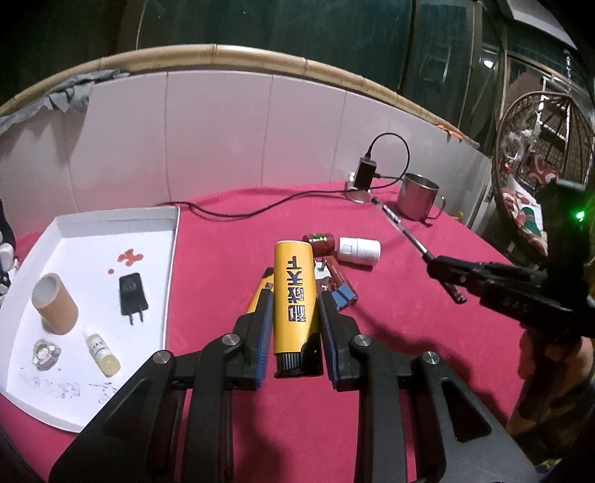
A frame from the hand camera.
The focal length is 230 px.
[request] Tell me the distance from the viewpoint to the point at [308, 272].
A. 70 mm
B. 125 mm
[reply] B. 125 mm
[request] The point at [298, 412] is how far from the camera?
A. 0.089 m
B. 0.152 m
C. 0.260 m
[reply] B. 0.152 m
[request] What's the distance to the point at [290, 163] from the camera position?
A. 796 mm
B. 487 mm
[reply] B. 487 mm
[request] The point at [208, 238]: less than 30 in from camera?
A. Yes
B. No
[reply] A. Yes
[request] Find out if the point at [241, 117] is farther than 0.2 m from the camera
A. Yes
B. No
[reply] A. Yes
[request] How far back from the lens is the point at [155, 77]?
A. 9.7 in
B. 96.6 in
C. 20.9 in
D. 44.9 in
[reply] A. 9.7 in
